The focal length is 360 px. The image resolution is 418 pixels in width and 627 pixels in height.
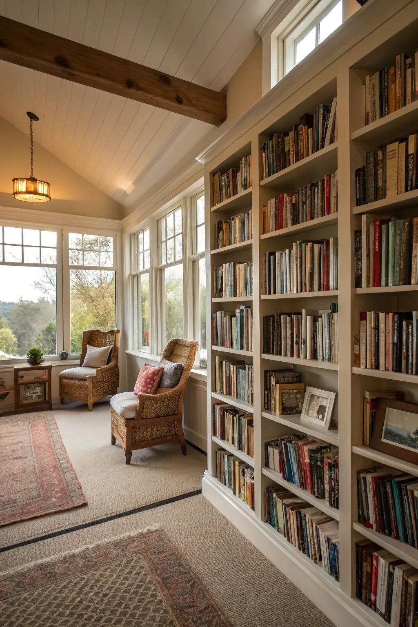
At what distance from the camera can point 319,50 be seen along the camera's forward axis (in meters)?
1.51

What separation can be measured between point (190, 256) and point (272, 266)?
6.20 feet

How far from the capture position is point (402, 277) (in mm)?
1276

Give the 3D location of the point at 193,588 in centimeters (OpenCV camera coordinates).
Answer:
(-7, 130, 171)

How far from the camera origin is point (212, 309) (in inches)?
101

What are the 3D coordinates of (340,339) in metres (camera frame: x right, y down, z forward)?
(0.54, 0.11, 1.48)

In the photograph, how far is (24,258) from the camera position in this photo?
5246 millimetres

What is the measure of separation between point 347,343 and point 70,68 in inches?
98.9

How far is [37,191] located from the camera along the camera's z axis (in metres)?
4.39

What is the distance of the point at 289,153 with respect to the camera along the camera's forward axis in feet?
6.05

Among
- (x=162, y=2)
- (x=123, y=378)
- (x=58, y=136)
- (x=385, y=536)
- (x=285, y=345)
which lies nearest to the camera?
(x=385, y=536)

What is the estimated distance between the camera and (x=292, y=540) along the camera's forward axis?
179 cm

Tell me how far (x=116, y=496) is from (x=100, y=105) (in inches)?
145

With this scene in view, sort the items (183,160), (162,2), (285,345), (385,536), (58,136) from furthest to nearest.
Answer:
(58,136)
(183,160)
(162,2)
(285,345)
(385,536)

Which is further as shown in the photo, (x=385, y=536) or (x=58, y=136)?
(x=58, y=136)

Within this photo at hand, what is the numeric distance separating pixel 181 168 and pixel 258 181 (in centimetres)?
196

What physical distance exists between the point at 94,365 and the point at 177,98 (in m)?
3.64

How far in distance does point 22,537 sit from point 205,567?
1.13 meters

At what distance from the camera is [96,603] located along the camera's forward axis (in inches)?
64.2

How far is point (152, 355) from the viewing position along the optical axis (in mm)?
4621

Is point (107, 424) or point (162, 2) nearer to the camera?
point (162, 2)

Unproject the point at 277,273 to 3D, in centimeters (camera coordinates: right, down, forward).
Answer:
(36, -21, 191)

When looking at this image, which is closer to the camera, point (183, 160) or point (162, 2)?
point (162, 2)
